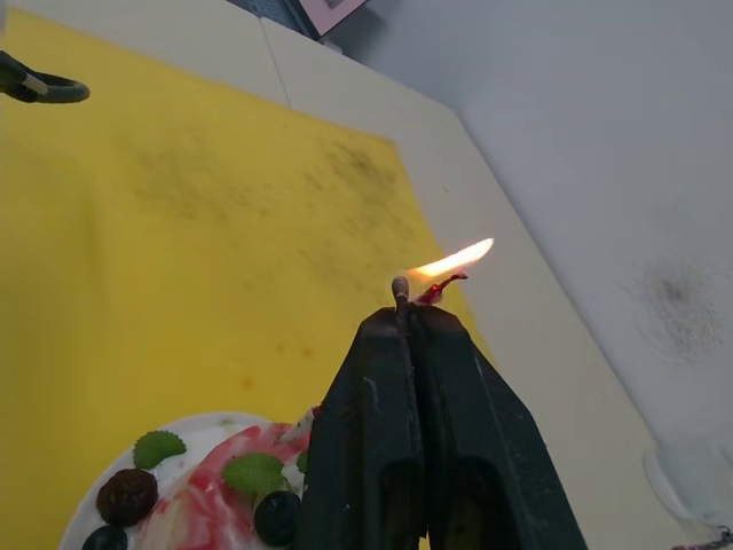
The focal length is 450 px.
As seen in the photo, which lies farther from the camera: point (80, 490) or point (475, 323)? Point (475, 323) is further away.
which one closer to camera, point (34, 85) or point (680, 347)? Point (34, 85) is the nearer one.
Which has the larger depth value, point (332, 25) or point (324, 148)? The farther one is point (332, 25).
How far is point (414, 215) from where the picture was taken? Approximately 45.0 cm.
how far between point (324, 148) and point (80, 490) Around 33.6 cm, point to point.
